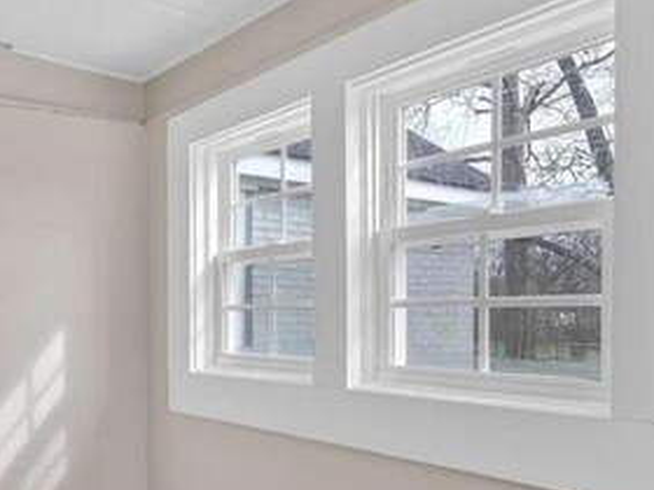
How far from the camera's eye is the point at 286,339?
7.93 ft

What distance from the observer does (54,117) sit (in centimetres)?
266

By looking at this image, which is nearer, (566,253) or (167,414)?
(566,253)

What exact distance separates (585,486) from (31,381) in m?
1.89

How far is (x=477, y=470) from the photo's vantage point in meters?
1.65

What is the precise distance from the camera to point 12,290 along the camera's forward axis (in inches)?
97.7

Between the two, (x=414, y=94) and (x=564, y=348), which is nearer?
(x=564, y=348)

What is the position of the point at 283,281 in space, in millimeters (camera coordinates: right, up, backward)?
(-154, -127, -2444)

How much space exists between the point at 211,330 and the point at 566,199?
138cm

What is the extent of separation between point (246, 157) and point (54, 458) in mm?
1344

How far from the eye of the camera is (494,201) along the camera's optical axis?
183 cm

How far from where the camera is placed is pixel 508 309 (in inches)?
69.9

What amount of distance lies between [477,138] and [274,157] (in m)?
0.84

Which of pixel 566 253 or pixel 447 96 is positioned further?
pixel 447 96

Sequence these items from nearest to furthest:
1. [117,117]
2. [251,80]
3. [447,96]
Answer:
1. [447,96]
2. [251,80]
3. [117,117]

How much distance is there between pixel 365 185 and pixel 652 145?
77 cm

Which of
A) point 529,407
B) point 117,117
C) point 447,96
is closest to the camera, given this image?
point 529,407

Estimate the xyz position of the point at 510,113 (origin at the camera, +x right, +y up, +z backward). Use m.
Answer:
(0.41, 0.30, -1.86)

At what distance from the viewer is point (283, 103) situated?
228 cm

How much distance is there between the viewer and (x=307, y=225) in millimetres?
2453

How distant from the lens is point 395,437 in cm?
182

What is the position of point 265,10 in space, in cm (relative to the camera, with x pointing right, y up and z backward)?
(-21, 72, -237)

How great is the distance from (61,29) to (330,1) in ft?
3.13
